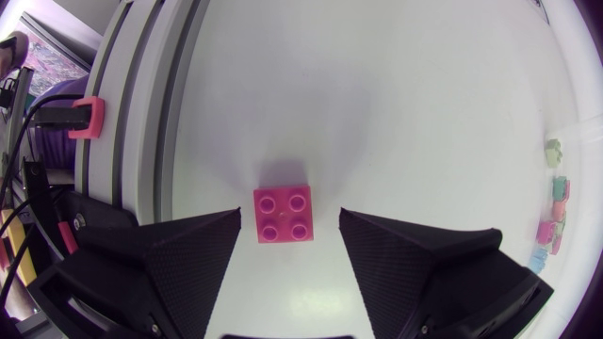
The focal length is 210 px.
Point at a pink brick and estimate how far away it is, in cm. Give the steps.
Pixel: (284, 216)
Opposite edges: (255, 216), (311, 212)
Span in the image = √((311 - 255)² + (216 - 212)²) = 56 px
True span ≈ 3.0 cm
Distance = focal length · true span / span in the image = 210 · 3.0 / 56 = 11.2 cm
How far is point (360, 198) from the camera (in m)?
0.135
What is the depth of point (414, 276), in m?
0.049
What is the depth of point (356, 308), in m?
0.131
